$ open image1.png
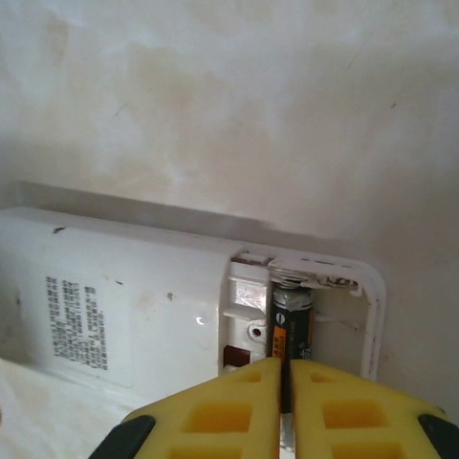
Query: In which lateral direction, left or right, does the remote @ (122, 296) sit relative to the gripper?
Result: Left.
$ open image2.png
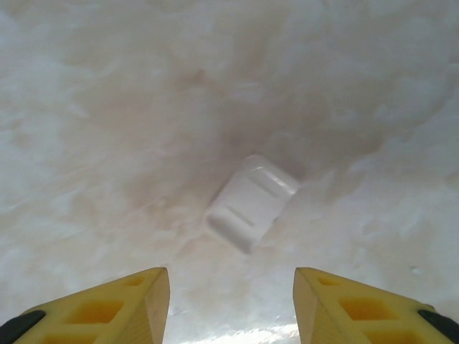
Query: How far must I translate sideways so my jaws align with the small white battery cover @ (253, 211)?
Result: Right 1.4 centimetres.
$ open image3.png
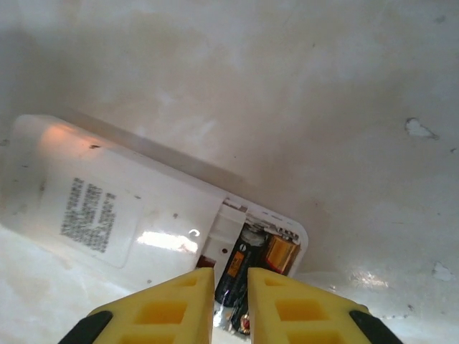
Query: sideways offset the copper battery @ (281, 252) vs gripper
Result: Right 1.8 centimetres.
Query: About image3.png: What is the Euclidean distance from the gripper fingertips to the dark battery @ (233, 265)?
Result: 1.3 centimetres.
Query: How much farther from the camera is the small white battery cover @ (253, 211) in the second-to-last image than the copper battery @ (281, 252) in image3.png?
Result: 7.5 centimetres.
